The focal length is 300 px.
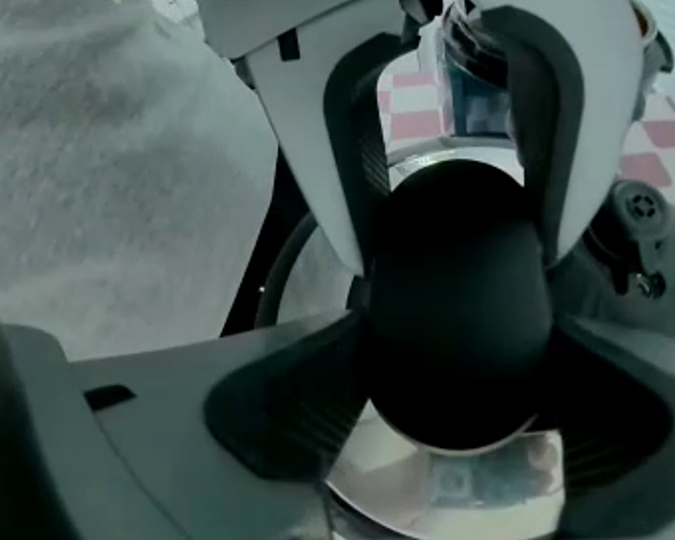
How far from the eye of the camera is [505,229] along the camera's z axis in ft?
0.289

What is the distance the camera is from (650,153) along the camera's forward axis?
9.92 inches

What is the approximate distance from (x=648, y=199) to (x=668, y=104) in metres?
0.501

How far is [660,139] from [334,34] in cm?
51.5

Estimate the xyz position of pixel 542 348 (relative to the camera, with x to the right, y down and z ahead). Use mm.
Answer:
(53, 25, 72)

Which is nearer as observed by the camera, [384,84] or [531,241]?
[531,241]

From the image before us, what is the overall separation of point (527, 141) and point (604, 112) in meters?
0.034

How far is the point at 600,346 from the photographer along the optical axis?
0.053 m

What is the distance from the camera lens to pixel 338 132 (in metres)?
0.103

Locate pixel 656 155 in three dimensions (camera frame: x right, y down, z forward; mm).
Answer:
(446, -136, 247)

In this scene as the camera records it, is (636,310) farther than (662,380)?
Yes

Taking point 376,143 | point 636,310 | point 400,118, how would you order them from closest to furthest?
point 636,310, point 376,143, point 400,118

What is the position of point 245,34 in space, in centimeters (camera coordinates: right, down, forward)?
(-3.8, -7.5, 8.8)

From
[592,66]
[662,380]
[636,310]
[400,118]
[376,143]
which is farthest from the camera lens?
[400,118]

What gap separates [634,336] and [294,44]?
0.441 ft

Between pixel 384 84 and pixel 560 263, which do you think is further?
pixel 384 84

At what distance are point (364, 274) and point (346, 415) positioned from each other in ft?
0.172

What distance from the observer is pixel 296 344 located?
74mm

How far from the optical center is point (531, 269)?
80 millimetres

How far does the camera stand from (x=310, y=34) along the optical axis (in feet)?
0.271

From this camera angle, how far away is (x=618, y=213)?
0.285 feet

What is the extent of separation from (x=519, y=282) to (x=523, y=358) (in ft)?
0.072

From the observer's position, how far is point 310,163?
112mm
